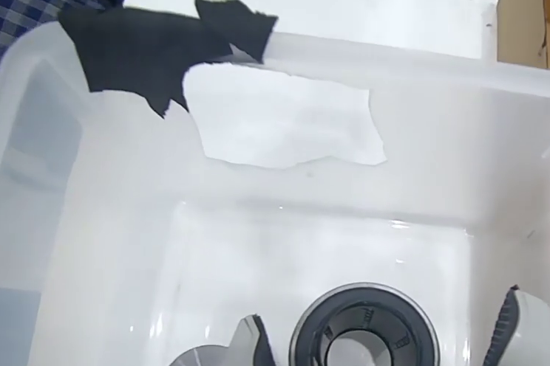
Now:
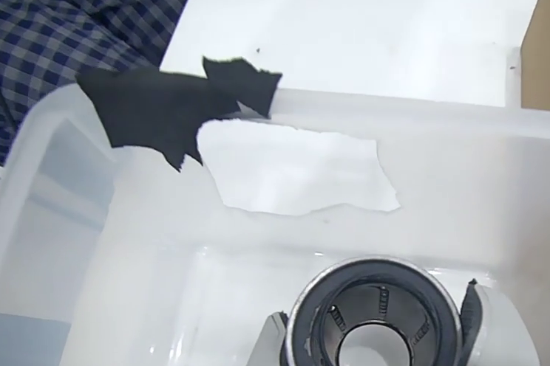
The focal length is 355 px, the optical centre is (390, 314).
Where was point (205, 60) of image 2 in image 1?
[198, 0]
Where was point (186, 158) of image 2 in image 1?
[172, 104]
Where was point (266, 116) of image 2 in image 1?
[259, 61]
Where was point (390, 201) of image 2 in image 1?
[377, 154]
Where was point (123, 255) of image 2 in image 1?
[99, 208]
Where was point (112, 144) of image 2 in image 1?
[91, 89]
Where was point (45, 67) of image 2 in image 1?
out of view
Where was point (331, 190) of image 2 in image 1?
[319, 141]
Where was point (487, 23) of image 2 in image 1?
out of view
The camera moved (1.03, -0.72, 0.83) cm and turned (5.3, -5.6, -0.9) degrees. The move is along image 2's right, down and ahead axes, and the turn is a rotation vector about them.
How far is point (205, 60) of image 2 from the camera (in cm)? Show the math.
Same point in image 1: (198, 0)
Lens distortion: too large to triangulate
Depth ≈ 10.2 cm
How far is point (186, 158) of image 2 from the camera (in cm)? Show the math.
Same point in image 1: (172, 104)
Lens distortion: too large to triangulate
Depth ≈ 13.1 cm
